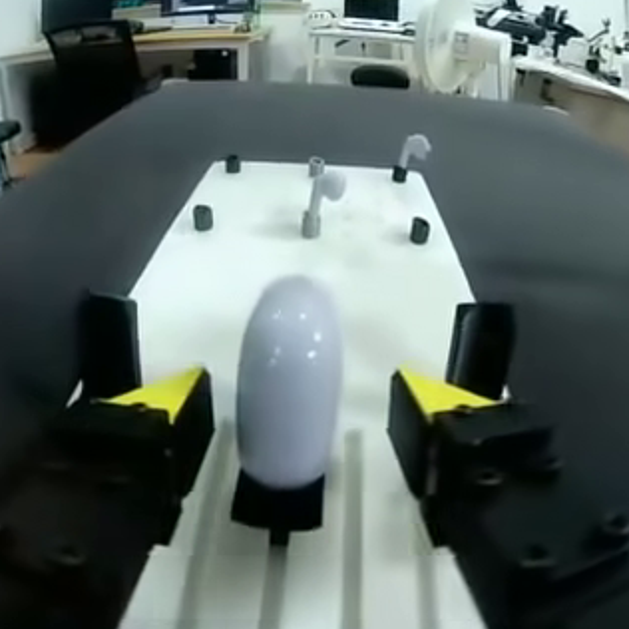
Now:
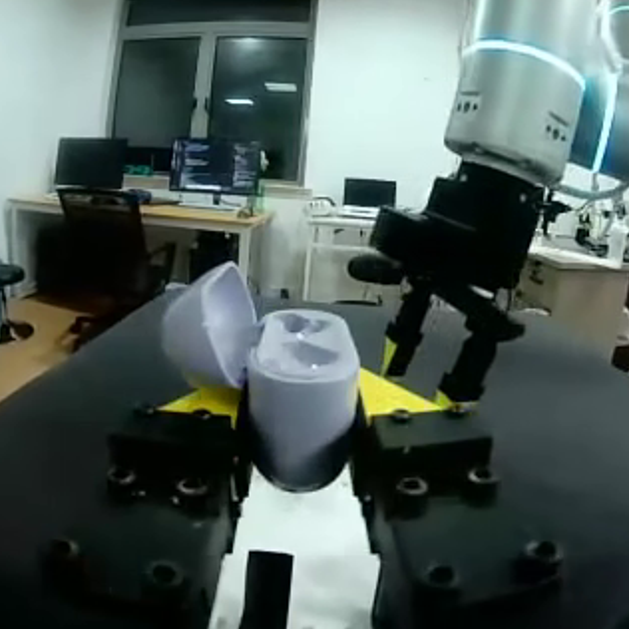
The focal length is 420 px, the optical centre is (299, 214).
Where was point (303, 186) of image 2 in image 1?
[301, 0]
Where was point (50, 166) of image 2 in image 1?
[35, 14]
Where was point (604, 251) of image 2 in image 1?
[616, 82]
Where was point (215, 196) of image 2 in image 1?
[210, 15]
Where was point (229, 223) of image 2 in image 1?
[226, 40]
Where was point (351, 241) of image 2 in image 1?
[353, 53]
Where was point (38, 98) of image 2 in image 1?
out of view
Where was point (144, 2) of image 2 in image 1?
out of view
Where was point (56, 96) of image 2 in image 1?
out of view
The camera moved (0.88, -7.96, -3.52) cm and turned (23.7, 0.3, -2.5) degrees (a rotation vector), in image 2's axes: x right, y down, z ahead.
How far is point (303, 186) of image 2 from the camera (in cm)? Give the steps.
In image 1: (301, 0)
Lens distortion: too large to triangulate
Depth by eye ≈ 293.0 cm
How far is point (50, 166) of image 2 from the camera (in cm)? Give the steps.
In image 1: (35, 14)
Lens distortion: too large to triangulate
Depth by eye ≈ 268.2 cm
